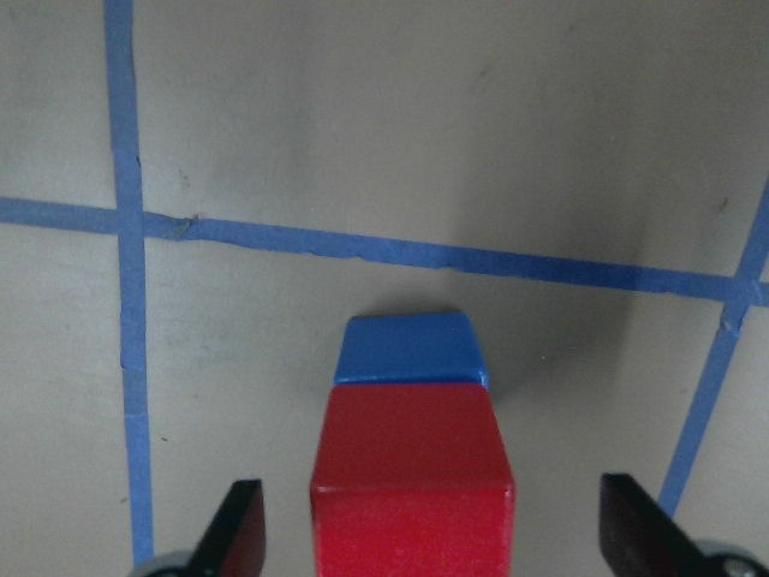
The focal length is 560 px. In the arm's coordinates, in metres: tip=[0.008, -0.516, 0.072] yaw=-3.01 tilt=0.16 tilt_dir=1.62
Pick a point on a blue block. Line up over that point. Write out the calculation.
Blue block: at (415, 348)
Going straight down, the gripper lands at: (428, 489)
Offset right in the picture ≈ -0.003 m
Offset up in the picture ≈ 0.027 m
Picture right, in the arm's axes = (cos(yaw), sin(yaw)) = (cos(-3.01), sin(-3.01)) = (-0.991, -0.131)
Picture up, in the arm's axes = (-sin(yaw), cos(yaw)) = (0.131, -0.991)
Move = offset right × picture right + offset up × picture up = -0.003 × (-0.991, -0.131) + 0.027 × (0.131, -0.991) = (0.007, -0.026) m
Target = tip + move = (0.008, -0.516) + (0.007, -0.026) = (0.015, -0.542) m
Length of the move = √(0.007² + (-0.026)²) = 0.027 m
Lined up already (within 0.02 m)? 0.027 ≥ 0.02, so no
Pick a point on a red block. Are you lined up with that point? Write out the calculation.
Red block: at (412, 489)
Going straight down, the gripper lands at: (428, 489)
Offset right in the picture ≈ -0.005 m
Offset up in the picture ≈ 0.016 m
Picture right, in the arm's axes = (cos(yaw), sin(yaw)) = (cos(-3.01), sin(-3.01)) = (-0.991, -0.131)
Picture up, in the arm's axes = (-sin(yaw), cos(yaw)) = (0.131, -0.991)
Move = offset right × picture right + offset up × picture up = -0.005 × (-0.991, -0.131) + 0.016 × (0.131, -0.991) = (0.007, -0.015) m
Target = tip + move = (0.008, -0.516) + (0.007, -0.015) = (0.015, -0.531) m
Length of the move = √(0.007² + (-0.015)²) = 0.017 m
Lined up (within 0.02 m)? 0.017 < 0.02, so yes
